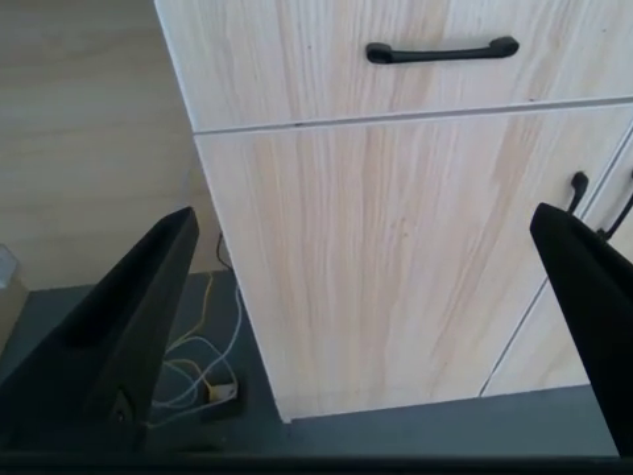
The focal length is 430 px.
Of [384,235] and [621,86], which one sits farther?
[384,235]

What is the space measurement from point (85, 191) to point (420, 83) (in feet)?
3.495

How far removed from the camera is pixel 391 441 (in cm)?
100.3

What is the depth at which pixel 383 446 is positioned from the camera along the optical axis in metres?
0.991

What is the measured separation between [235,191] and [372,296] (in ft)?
1.073

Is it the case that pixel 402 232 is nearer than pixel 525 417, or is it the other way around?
pixel 402 232

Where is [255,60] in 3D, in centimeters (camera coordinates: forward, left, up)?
(34.6, 4.9, 14.1)

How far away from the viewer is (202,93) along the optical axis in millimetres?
368

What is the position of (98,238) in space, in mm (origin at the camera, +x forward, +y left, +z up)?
(1316, 650, -2)

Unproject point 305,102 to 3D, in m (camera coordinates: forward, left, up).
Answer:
(0.384, 0.010, 0.120)

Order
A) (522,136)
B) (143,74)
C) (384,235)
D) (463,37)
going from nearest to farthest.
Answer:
(463,37) → (522,136) → (384,235) → (143,74)

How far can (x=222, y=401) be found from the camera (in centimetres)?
116.9

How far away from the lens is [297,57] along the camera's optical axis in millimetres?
350

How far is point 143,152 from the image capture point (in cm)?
111.0

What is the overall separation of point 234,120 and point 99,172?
0.891 metres

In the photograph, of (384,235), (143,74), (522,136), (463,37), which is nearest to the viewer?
(463,37)

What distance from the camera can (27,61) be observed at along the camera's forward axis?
2.984ft

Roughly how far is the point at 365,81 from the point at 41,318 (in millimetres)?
1356

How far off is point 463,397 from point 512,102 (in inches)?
33.60

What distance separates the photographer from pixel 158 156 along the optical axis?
1.126 m

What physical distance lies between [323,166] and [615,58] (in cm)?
30.0

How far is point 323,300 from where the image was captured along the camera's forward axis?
68.5 cm

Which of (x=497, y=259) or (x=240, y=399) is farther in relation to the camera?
(x=240, y=399)
